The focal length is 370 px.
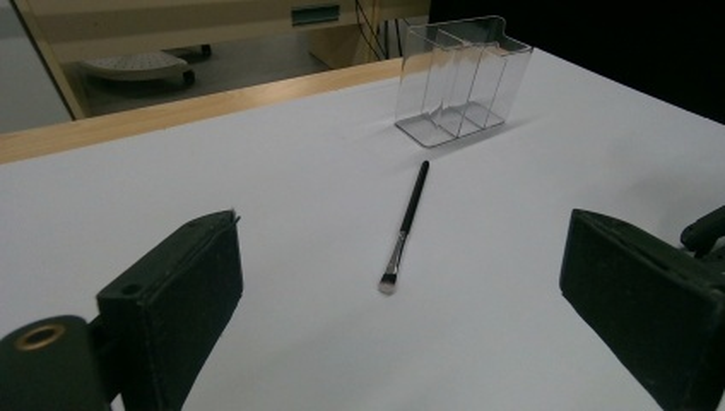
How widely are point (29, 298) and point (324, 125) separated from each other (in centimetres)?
27.5

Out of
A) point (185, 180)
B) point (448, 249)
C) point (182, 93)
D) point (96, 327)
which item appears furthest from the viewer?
point (182, 93)

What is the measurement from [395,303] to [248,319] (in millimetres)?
92

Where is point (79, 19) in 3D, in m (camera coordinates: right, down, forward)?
(-0.838, -0.547, 1.088)

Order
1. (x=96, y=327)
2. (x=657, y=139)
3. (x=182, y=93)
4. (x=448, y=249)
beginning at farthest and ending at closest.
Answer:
(x=182, y=93)
(x=657, y=139)
(x=448, y=249)
(x=96, y=327)

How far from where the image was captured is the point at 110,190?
0.298 meters

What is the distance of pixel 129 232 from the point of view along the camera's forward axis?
26.8 cm

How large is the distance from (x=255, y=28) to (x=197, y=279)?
154.4 cm

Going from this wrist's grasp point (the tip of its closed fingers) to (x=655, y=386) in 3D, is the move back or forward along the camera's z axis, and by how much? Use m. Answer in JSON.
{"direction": "back", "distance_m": 0.044}

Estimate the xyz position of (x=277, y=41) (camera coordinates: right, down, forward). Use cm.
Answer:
(-51.4, -98.3, 223.0)

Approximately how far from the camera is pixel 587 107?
48.0cm

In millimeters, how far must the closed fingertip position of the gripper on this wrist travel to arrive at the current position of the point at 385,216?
187

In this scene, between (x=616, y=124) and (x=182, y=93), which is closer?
(x=616, y=124)

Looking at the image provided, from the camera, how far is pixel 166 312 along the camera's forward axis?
0.063 metres

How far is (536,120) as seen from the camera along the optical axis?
44.3cm

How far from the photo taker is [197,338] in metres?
0.073

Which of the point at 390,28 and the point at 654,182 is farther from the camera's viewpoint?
the point at 390,28

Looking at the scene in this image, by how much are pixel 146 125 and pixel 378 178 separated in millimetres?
270

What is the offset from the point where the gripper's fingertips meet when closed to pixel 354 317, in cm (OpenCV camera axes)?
(-1.5, 6.2, 11.7)

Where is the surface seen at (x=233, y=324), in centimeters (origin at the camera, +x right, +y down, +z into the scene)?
(-7.7, 7.1, 22.1)

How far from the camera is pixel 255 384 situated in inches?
7.72

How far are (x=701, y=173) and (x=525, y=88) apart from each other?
0.732ft

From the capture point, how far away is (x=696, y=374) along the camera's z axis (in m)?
0.061

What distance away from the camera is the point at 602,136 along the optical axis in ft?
1.399

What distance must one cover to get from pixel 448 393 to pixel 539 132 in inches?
12.83

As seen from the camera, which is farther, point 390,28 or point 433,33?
point 390,28

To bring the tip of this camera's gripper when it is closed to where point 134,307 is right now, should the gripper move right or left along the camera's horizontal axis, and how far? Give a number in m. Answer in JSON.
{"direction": "left", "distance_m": 0.045}
